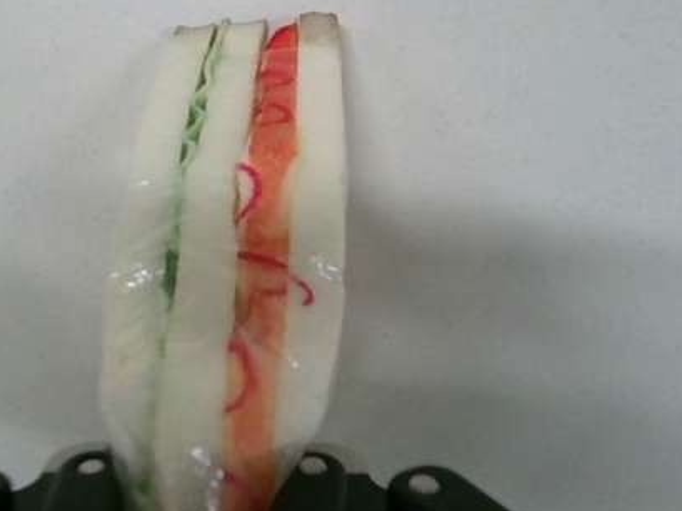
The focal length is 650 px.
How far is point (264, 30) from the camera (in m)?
0.181
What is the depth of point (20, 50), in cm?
19.6
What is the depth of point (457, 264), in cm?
19.8
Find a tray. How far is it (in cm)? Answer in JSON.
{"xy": [596, 131], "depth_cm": 18.9}
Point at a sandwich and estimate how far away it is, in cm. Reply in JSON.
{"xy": [229, 283], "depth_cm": 12.2}
